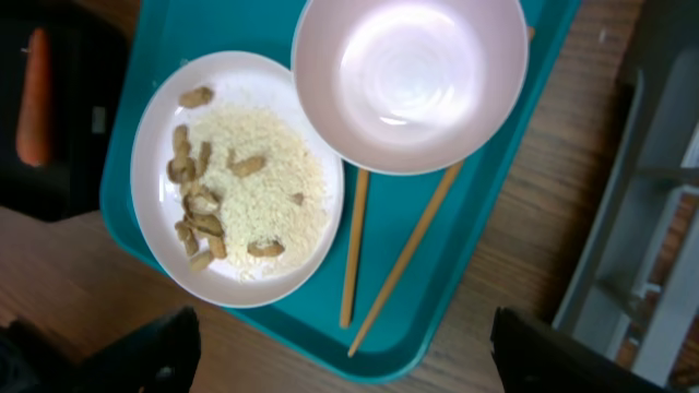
Q1. do i go right to grab the carrot seen at (x=35, y=109)? Answer yes or no.
A1. no

Q2. How much reach is still needed along the approach axis to get level with the carrot seen at (x=35, y=109), in meters?
A2. about 0.253 m

Q3. which way to nudge the arm for the white bowl seen at (x=409, y=66), left or right
A3. right

Q4. Project the fingertip-to-white bowl seen at (x=409, y=66) vector onto the approach axis: how long is it, in meters?
A4. about 0.170 m

Q5. Up or down in the image to point at the white bowl seen at (x=409, y=66)?
A5. up

